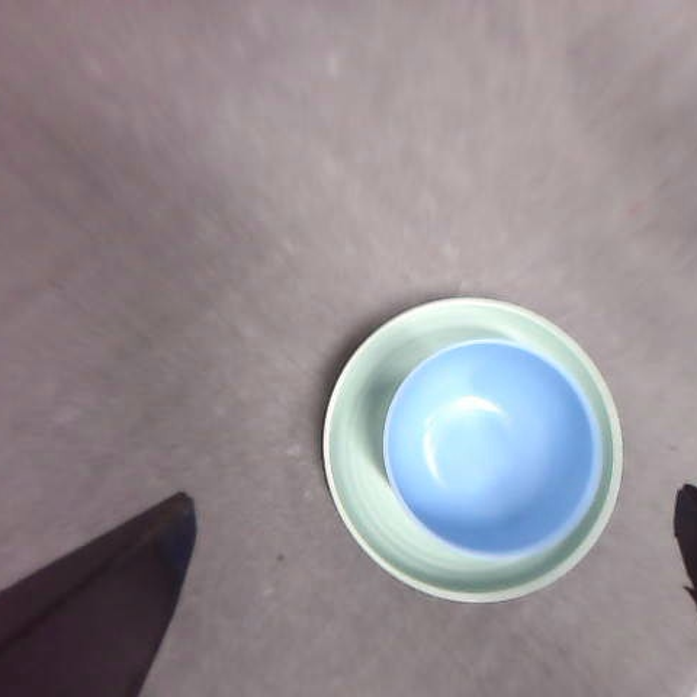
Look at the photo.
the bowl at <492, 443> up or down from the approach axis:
Down.
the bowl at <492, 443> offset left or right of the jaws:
3.7 cm to the right.
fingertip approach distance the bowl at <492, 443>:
30.3 cm.
